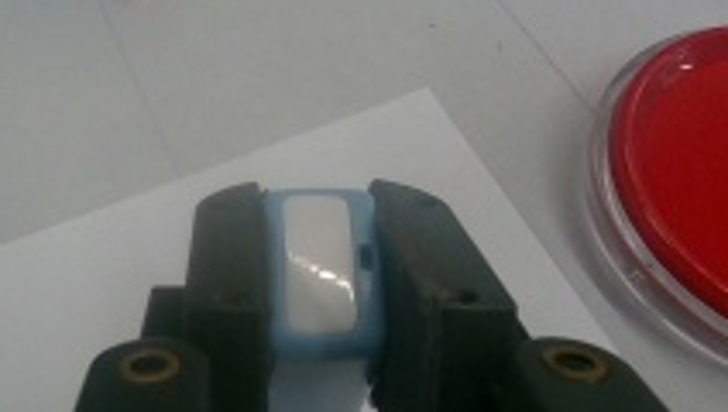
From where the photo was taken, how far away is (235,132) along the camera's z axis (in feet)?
0.544

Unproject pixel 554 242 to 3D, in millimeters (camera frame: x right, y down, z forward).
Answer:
(38, 7, 161)

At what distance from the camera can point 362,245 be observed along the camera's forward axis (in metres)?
0.092

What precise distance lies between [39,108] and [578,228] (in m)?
0.122

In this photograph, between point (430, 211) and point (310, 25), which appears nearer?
point (430, 211)

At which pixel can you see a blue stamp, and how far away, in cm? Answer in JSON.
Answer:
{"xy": [317, 286], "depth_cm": 8.9}

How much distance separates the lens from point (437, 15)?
0.624ft

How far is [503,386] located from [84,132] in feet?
0.395

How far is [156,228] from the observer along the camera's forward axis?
0.498 feet

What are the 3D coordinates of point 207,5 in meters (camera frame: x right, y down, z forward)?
(-0.040, -0.051, 0.185)

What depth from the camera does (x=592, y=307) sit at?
15.4cm

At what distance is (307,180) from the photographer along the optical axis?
6.37 inches

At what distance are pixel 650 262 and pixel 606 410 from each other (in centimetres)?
8.7

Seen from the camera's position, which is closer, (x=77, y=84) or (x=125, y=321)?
(x=125, y=321)

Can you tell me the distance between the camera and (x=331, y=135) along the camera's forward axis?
0.552ft

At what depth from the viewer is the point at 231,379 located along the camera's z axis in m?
0.074

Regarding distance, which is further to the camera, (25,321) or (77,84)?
(77,84)

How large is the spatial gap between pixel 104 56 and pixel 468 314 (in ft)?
0.428
